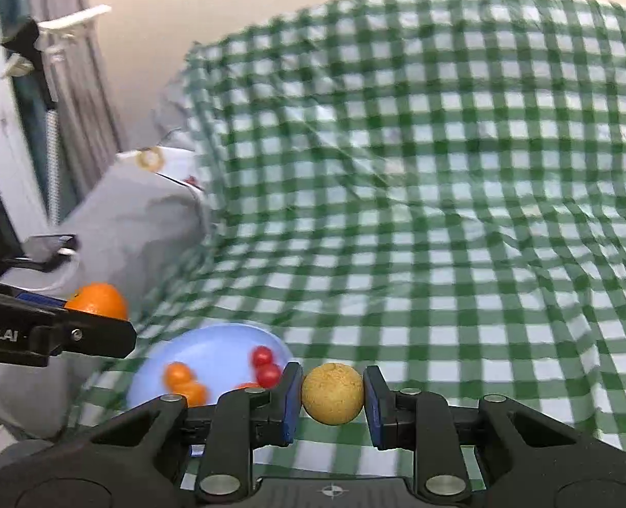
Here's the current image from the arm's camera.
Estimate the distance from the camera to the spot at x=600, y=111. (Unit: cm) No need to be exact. 53 cm
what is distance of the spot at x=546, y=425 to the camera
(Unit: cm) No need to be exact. 7 cm
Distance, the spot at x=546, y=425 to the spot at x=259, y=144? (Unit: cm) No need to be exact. 74 cm
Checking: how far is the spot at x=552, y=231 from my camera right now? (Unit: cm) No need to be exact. 53 cm
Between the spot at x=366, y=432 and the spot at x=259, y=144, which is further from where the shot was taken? the spot at x=259, y=144
